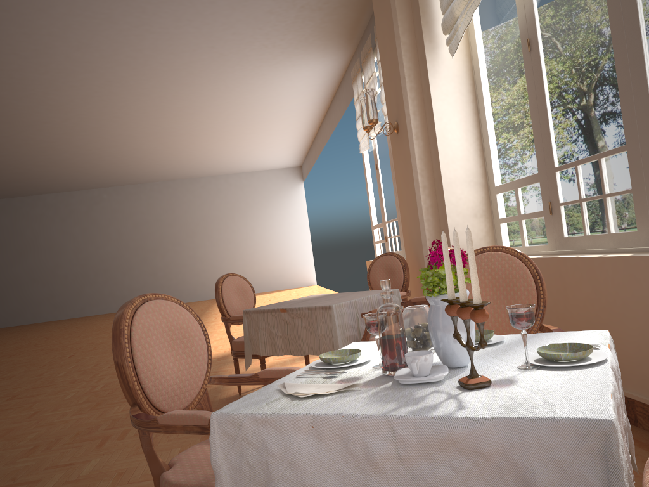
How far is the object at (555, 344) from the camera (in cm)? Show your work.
Edge pixels: (548, 343), (600, 345)
Physical size ≈ 12.7 cm
Size in pixels = sqrt((600 - 548)^2 + (345 - 343)^2) = 52 px
Focal length ≈ 560 px
Distance = focal length * physical size / size in pixels = 560 * 12.7 / 52 = 136.8 cm
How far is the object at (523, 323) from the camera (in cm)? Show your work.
Edge pixels: (520, 304), (522, 369)
Physical size ≈ 14.3 cm
Size in pixels = sqrt((522 - 520)^2 + (369 - 304)^2) = 65 px
Distance = focal length * physical size / size in pixels = 560 * 14.3 / 65 = 123.2 cm
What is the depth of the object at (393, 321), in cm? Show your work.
Edge pixels: (385, 279), (394, 374)
Physical size ≈ 22.8 cm
Size in pixels = sqrt((394 - 385)^2 + (374 - 279)^2) = 95 px
Distance = focal length * physical size / size in pixels = 560 * 22.8 / 95 = 134.4 cm
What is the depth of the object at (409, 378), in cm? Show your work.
Edge pixels: (394, 377), (448, 371)
Physical size ≈ 12.1 cm
Size in pixels = sqrt((448 - 394)^2 + (377 - 371)^2) = 54 px
Distance = focal length * physical size / size in pixels = 560 * 12.1 / 54 = 125.5 cm
